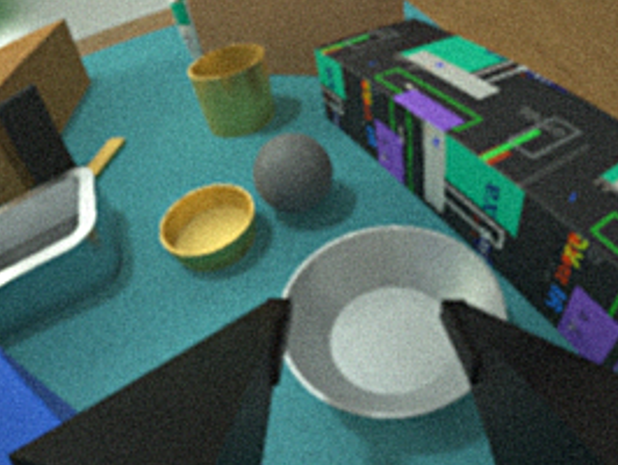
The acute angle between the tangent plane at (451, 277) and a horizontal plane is 52°.
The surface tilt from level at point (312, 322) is 51°.
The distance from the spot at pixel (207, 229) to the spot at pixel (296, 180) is 6.2 centimeters.
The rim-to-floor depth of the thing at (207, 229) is 1.4 centimeters.
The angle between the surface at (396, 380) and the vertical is 89°.
